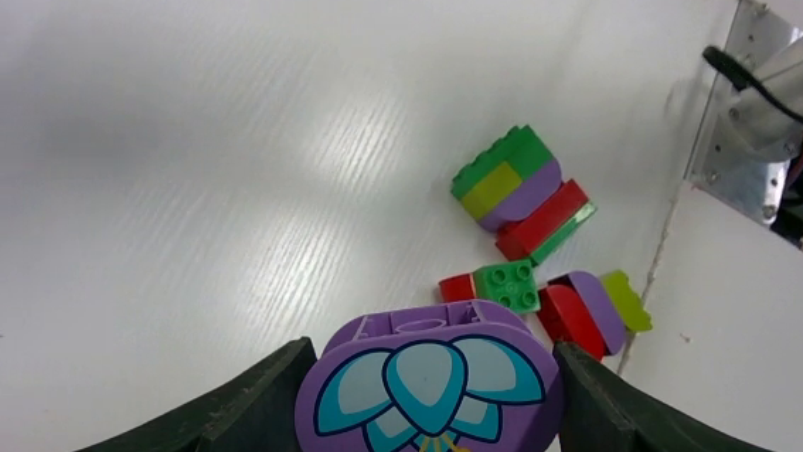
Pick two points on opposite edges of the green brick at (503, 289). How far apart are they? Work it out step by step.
Real size ~ 3.4 cm
Endpoints: (477, 295), (534, 284)
Apparent size = sqrt((534 - 477)**2 + (295 - 284)**2) = 58 px
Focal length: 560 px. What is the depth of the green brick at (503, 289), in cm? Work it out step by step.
Depth = focal length * real size / apparent size = 560 * 3.4 / 58 = 32.8 cm
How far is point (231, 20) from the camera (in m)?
0.361
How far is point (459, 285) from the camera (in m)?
0.343
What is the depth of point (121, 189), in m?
0.323
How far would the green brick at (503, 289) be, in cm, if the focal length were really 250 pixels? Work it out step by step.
Depth = focal length * real size / apparent size = 250 * 3.4 / 58 = 14.7 cm
